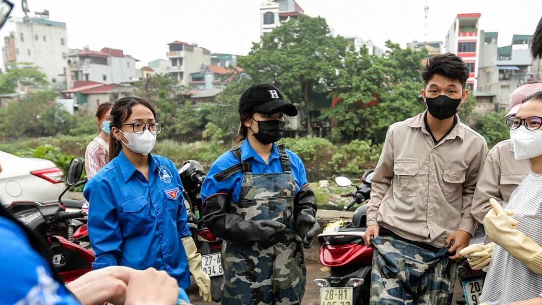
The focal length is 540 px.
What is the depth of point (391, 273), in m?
2.37
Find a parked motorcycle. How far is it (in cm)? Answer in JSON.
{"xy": [357, 278], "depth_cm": 273.9}
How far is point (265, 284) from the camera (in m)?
2.45
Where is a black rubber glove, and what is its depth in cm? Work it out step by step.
Location: (237, 225)
Opposite edges: (202, 210), (279, 239)
Size in the image = sqrt((279 - 202)**2 + (239 - 210)**2) = 82 px
Actual size ~ 36.0 cm
Distance from the camera = focal length * actual size / size in the image = 540 * 36.0 / 82 = 237.1 cm
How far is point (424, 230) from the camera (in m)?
2.39
